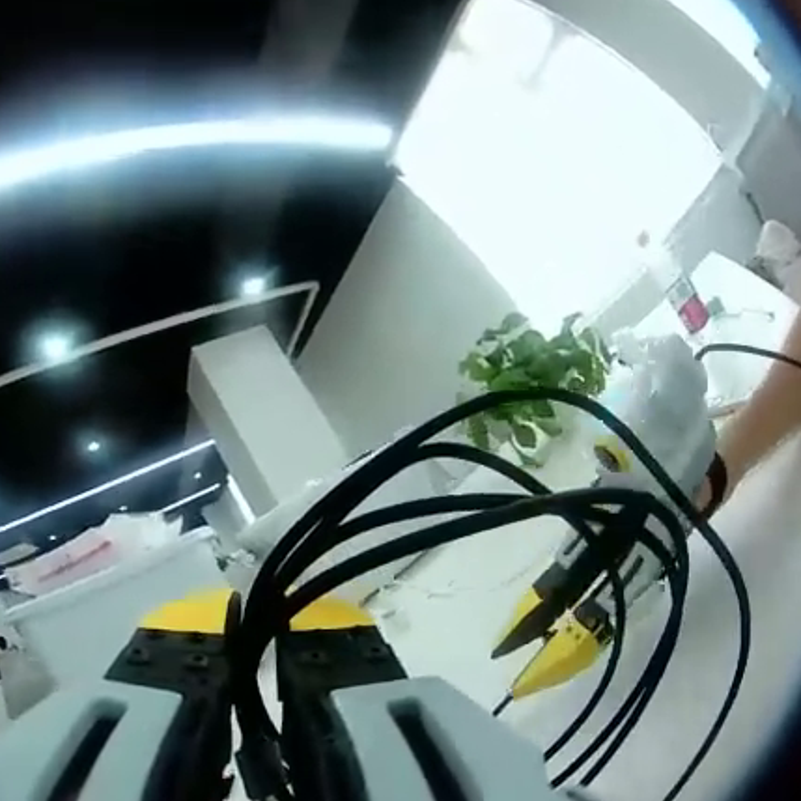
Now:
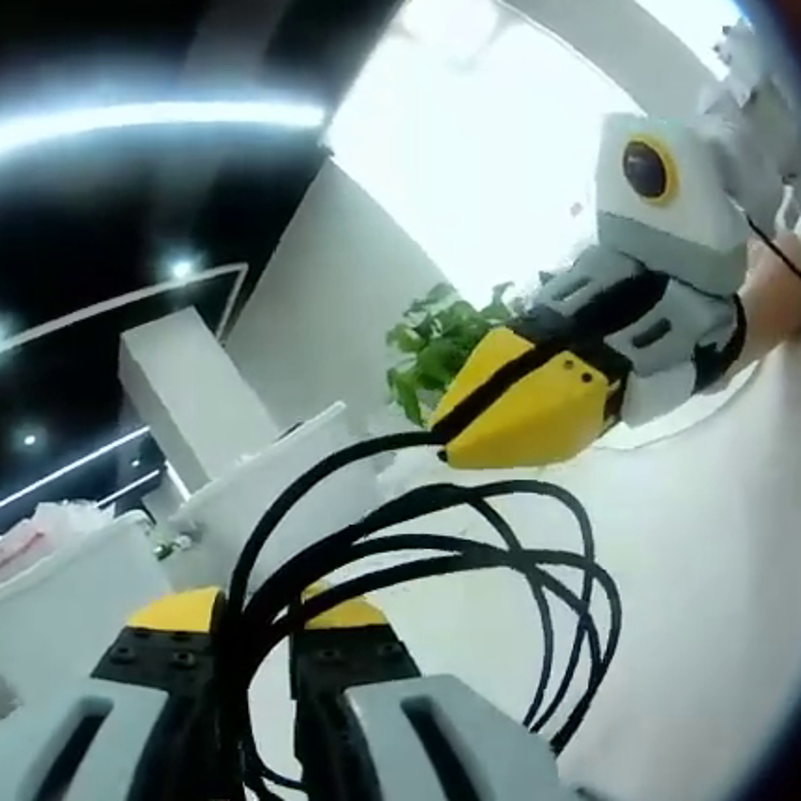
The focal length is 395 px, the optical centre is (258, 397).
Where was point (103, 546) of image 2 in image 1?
[171, 560]
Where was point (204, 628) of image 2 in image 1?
on the gripper
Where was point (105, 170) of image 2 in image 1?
[177, 187]
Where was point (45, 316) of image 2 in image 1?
[116, 327]
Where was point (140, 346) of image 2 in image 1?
[211, 361]
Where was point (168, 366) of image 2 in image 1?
[238, 383]
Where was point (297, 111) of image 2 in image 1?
[364, 129]
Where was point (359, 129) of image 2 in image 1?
[428, 151]
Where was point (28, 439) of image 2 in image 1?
[92, 446]
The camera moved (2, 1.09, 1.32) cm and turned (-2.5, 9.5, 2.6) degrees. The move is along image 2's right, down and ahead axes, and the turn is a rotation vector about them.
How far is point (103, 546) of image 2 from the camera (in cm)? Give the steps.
Match in image 1: (171, 560)
Lens distortion: too large to triangulate
Depth ≈ 59.6 cm
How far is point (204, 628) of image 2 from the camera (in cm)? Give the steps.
Match in image 1: it moves with the camera, so can't triangulate
Depth ≈ 7.8 cm
